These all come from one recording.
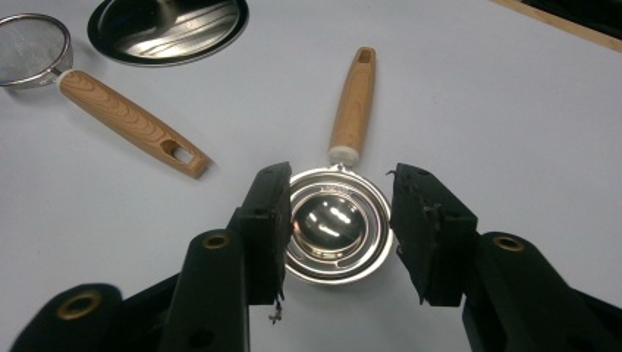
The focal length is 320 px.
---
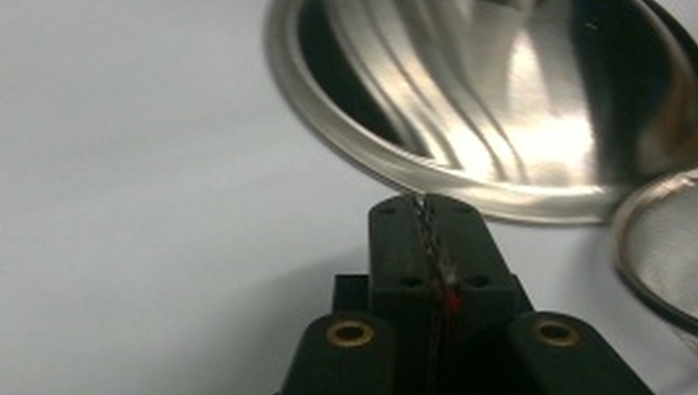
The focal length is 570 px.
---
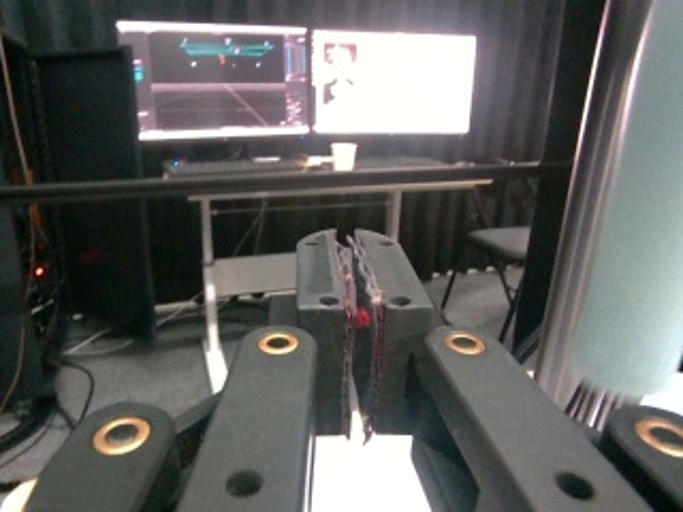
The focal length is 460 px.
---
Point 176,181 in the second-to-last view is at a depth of 14.3 centimeters.
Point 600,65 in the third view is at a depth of 14.8 centimeters.
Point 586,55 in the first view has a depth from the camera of 29.2 centimeters.
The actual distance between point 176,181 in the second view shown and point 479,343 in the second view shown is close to 9.5 centimeters.
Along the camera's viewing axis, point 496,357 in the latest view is 7.2 centimeters out.
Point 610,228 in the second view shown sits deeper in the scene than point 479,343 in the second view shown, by 6.8 centimeters.
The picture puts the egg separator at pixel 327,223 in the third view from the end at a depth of 18.0 centimeters.
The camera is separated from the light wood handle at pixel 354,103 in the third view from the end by 22.7 centimeters.
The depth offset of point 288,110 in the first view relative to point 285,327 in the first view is 8.2 centimeters.
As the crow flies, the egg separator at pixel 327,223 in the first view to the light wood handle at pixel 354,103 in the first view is 9.4 centimeters.
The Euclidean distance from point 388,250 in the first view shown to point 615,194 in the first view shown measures 16.8 centimeters.
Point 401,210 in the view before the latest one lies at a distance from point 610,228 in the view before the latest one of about 7.3 centimeters.
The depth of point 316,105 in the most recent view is 160.8 centimeters.
